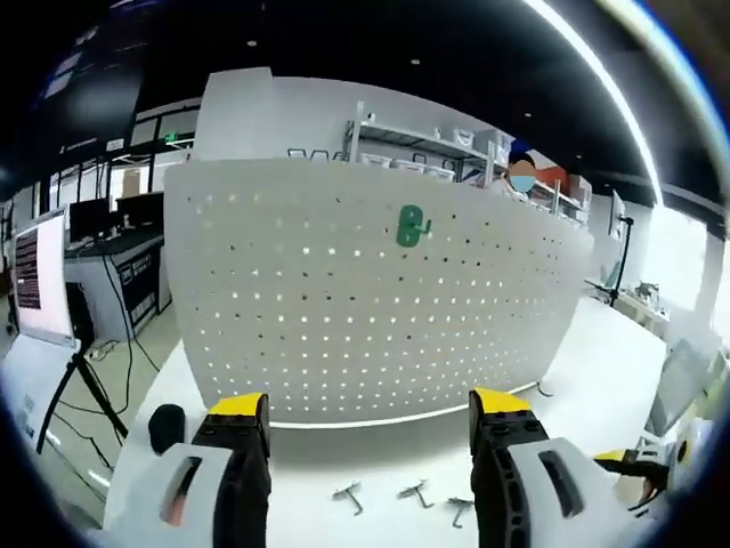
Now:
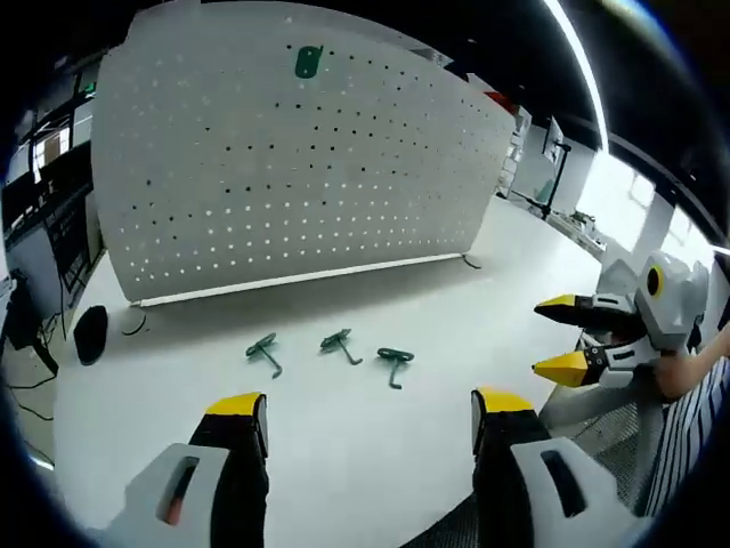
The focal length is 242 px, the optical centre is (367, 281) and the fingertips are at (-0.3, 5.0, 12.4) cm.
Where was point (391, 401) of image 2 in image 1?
[452, 537]
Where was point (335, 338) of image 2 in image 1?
[413, 488]
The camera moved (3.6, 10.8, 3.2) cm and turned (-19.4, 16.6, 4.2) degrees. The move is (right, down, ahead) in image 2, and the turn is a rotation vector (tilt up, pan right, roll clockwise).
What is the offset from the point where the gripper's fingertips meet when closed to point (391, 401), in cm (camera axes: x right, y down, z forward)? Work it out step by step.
In image 1: (452, 537)
Lens distortion: too large to triangulate
Estimated depth ≈ 24.0 cm
Right of the camera ≈ 2.7 cm
Down from the camera ≈ 13.0 cm
Offset = (right, down, depth) - fingertips = (2.7, 13.0, 24.0) - (-0.3, 5.0, 12.4) = (3.0, 8.0, 11.6) cm
If I closed now, would that point be between the fingertips? no
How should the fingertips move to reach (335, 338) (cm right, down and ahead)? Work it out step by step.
In image 1: (413, 488)
Lens distortion: too large to triangulate
Estimated depth ≈ 28.2 cm
Right of the camera ≈ -3.7 cm
Down from the camera ≈ 6.8 cm
Offset = (right, down, depth) - fingertips = (-3.7, 6.8, 28.2) - (-0.3, 5.0, 12.4) = (-3.4, 1.8, 15.8) cm
If I closed now, would that point be between the fingertips? no
